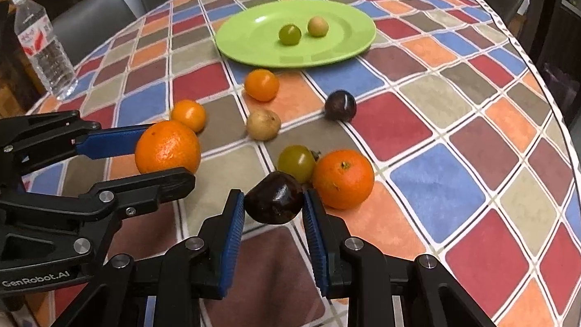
**If this photo were flipped upside down, would the green fruit located at 289,35 appear above the dark fruit located at 275,199?
1) yes 2) no**
2) no

**With depth measured from the camera, does `depth(the dark fruit located at 275,199) > depth(the green fruit located at 289,35)` hold?
1) no 2) yes**
1) no

**Suppose a lens blur is added that grows stronger with distance from the camera. Which of the green fruit located at 289,35 or the dark fruit located at 275,199 would be less blurred?
1) the green fruit 2) the dark fruit**
2) the dark fruit

